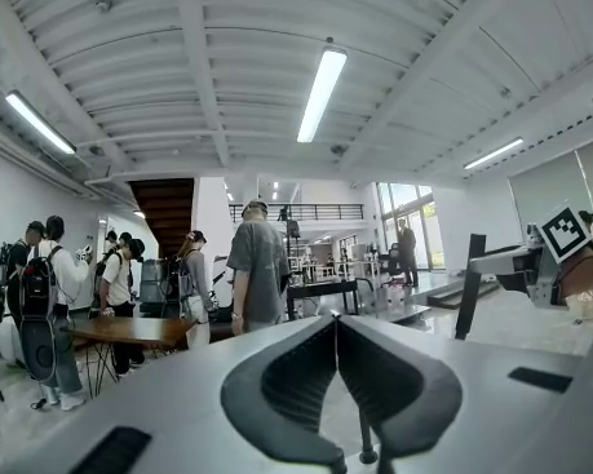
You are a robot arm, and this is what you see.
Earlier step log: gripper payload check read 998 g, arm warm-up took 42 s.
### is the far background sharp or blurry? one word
Blurry

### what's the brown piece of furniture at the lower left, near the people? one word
Table

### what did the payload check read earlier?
The payload check read 998 g.

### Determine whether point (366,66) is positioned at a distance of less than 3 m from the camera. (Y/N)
Y

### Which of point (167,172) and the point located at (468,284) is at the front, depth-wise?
the point located at (468,284)

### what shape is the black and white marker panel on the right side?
It's a square, tilted at an angle.

